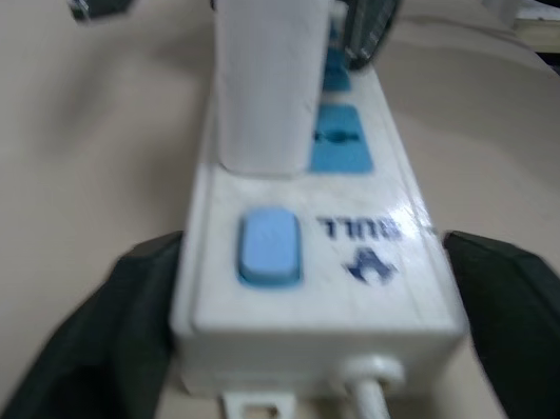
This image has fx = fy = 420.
more distant: point (232, 119) or point (55, 167):
point (55, 167)
range point (207, 271) to point (55, 167) (centimeters):
9.2
camera-to-point (155, 200) distance (centimeters):
13.8
point (207, 271) depth (centimeters):
8.5
point (282, 248)–point (339, 353) distance (centimeters):
2.4
straight-line distance point (155, 200) to point (232, 119) (centimeters):
5.6
point (375, 203) depth value (centimeters):
10.2
camera depth of point (339, 353) (centimeters):
8.3
